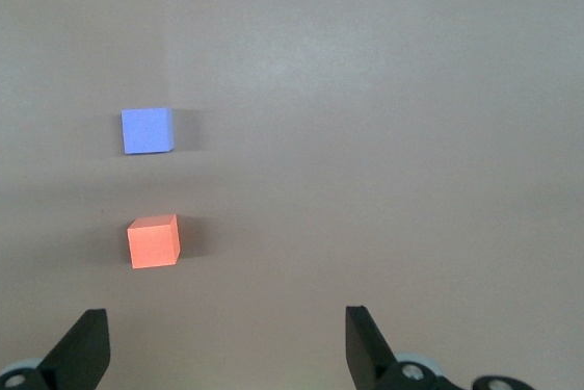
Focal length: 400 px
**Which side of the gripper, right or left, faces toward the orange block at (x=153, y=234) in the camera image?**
Left.

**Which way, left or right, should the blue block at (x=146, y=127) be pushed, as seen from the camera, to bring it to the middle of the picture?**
Right.

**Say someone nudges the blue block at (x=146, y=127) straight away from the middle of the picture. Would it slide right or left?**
Left.

